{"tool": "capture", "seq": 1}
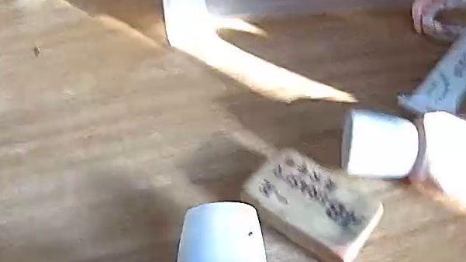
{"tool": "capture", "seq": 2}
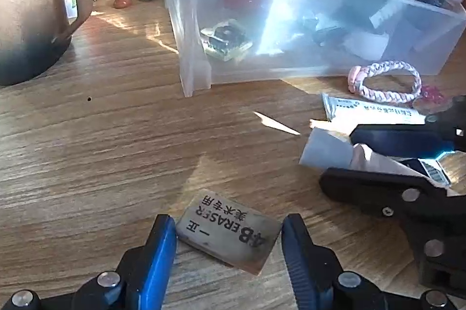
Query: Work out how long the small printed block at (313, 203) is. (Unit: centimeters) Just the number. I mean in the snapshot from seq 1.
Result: 4.0
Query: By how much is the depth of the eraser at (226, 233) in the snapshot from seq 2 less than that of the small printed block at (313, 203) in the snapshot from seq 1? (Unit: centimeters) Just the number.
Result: 2.8
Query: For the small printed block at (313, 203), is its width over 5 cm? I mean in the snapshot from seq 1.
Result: No
